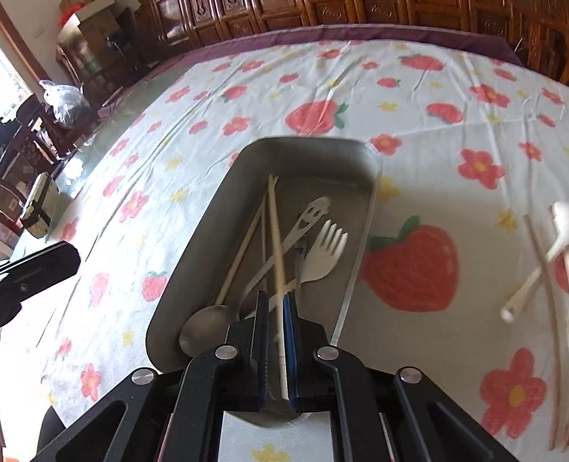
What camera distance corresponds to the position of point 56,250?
0.335 feet

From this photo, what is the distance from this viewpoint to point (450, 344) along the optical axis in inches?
5.80

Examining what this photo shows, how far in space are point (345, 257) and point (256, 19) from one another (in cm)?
132.6

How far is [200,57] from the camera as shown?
1.053 metres

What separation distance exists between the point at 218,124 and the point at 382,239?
0.974ft

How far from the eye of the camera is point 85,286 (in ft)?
0.901

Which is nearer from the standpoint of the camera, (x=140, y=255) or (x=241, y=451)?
(x=241, y=451)

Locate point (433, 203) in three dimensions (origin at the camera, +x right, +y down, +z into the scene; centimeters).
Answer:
(13.2, -2.4, 20.9)

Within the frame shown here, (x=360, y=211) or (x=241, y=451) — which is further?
(x=360, y=211)

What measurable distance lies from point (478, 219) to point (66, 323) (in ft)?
1.582

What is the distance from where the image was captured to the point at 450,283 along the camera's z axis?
0.171 m

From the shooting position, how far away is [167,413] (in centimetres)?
6.1

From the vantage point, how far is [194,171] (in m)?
0.325

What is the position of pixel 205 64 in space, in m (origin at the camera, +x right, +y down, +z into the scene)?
(-0.209, -0.452, 0.599)

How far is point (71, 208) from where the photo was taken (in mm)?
406

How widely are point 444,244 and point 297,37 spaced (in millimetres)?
1010

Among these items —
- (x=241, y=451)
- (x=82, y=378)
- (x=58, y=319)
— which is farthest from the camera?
(x=58, y=319)

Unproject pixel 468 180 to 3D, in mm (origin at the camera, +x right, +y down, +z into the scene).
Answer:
(179, -49, 210)

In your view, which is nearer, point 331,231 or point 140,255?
point 331,231

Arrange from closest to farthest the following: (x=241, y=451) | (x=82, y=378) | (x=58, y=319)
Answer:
(x=241, y=451) → (x=82, y=378) → (x=58, y=319)

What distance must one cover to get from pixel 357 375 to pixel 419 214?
178mm

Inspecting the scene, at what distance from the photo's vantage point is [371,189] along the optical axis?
0.742 feet

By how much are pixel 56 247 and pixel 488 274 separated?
0.945 feet
